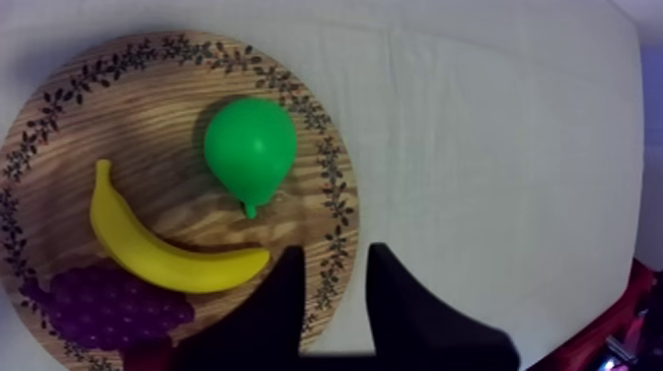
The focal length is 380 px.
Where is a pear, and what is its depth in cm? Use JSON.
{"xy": [253, 148], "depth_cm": 26.2}
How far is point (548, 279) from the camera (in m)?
0.55
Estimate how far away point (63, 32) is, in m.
0.24
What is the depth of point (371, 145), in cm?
37.3
